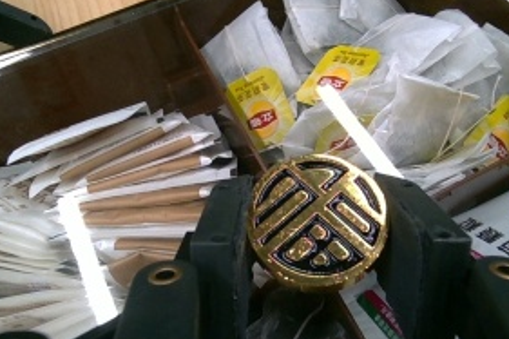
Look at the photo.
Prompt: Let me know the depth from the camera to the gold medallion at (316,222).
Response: 84 millimeters from the camera.

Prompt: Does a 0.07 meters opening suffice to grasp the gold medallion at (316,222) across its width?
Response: Yep

